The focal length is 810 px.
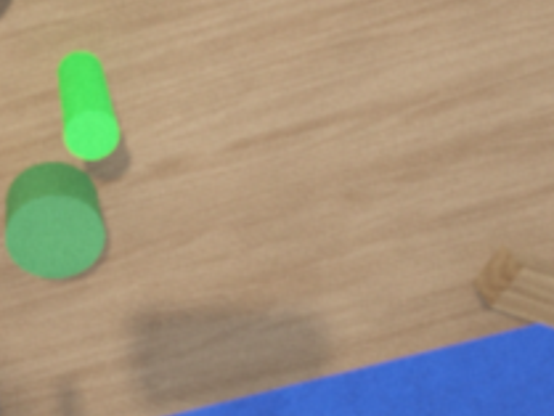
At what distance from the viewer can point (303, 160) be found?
0.49 meters

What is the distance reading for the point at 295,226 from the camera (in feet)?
1.70

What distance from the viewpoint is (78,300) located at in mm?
506

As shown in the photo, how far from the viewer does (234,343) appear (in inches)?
21.99

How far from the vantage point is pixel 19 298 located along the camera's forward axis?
0.49m

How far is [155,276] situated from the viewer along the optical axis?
0.51 m

